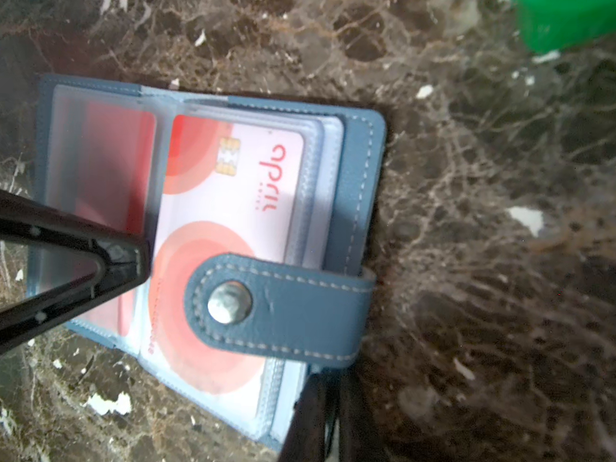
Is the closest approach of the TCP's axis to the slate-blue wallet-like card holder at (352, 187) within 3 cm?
No.
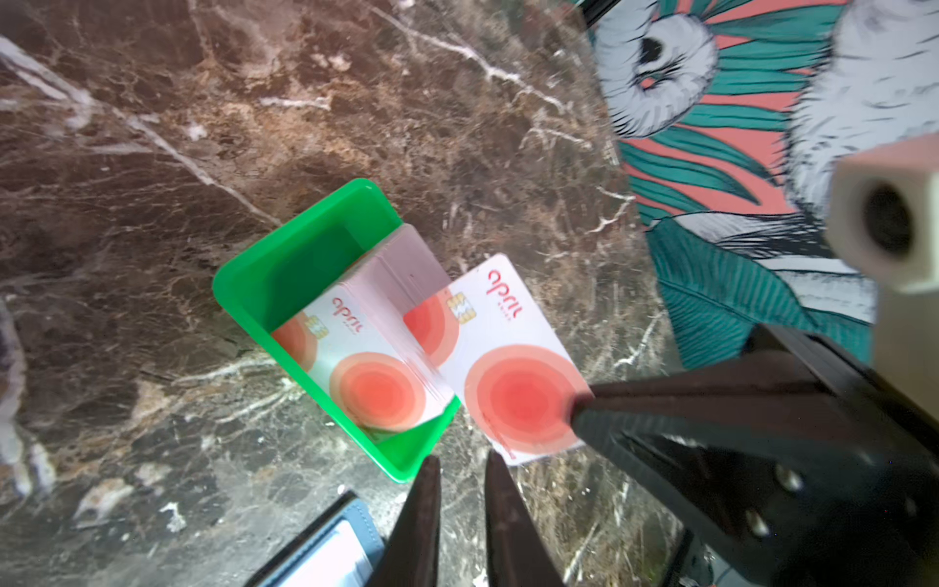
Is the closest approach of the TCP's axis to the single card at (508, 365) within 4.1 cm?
Yes.
